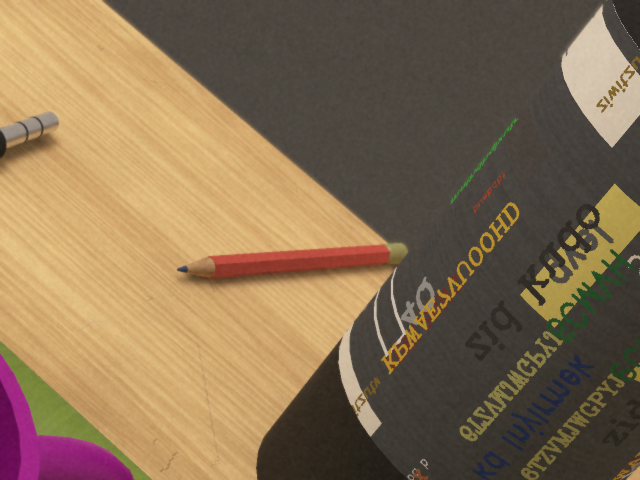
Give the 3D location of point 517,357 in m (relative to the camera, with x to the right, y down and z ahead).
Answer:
(0.043, 0.026, 0.331)

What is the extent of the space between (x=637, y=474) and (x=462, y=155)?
2493mm

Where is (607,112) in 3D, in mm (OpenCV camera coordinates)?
(60, -26, 314)

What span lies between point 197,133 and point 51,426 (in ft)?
0.661

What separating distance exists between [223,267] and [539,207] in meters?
0.141

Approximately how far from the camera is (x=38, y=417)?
1.051 ft

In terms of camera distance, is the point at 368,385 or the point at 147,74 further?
the point at 147,74

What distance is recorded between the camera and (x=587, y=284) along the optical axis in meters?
0.320

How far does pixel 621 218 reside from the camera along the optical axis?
0.313 metres

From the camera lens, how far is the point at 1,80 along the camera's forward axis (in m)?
0.463

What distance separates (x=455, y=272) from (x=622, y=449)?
55 millimetres

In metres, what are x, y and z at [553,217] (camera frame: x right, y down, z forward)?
(0.050, -0.005, 0.322)

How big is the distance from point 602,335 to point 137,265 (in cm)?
15.5

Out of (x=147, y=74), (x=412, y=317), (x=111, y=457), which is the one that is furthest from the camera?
(x=147, y=74)

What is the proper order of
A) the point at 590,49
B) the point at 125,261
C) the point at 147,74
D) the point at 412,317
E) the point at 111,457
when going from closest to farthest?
the point at 111,457, the point at 590,49, the point at 412,317, the point at 125,261, the point at 147,74

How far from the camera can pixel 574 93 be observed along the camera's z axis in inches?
12.71

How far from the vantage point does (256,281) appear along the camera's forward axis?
1.501ft

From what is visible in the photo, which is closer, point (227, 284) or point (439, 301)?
point (439, 301)

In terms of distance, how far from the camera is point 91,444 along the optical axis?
25.0 centimetres

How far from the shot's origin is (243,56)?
275.5 cm

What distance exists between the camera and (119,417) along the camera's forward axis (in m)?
0.375

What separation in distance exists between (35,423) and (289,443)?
80 mm
